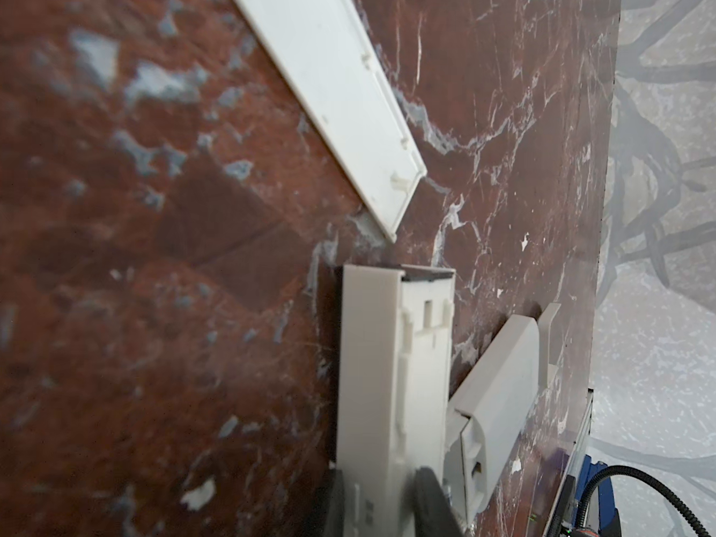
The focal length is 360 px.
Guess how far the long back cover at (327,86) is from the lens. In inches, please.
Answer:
3.5 inches
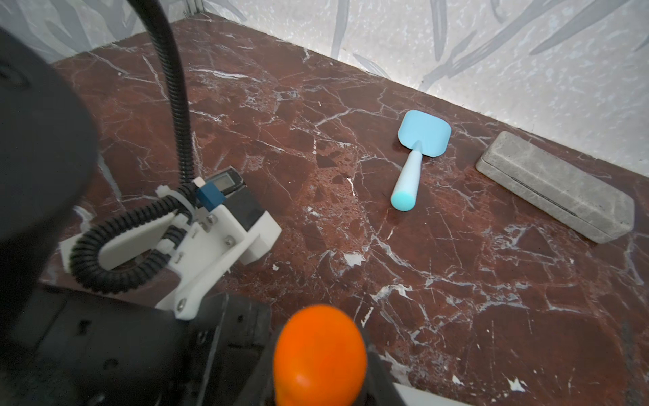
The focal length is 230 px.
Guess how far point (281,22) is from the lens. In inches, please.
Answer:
20.7 inches
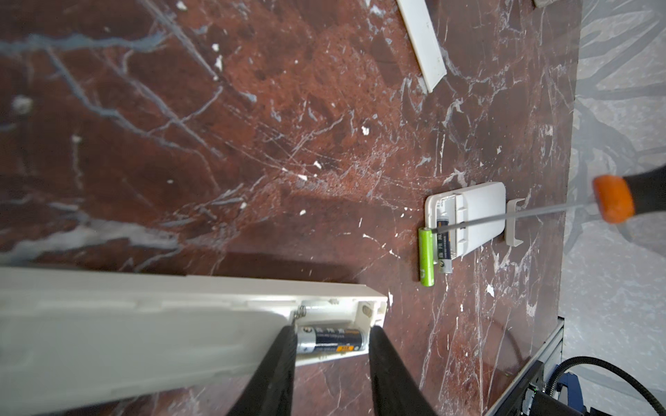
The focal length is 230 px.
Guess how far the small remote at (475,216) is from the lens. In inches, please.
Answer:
8.1 inches
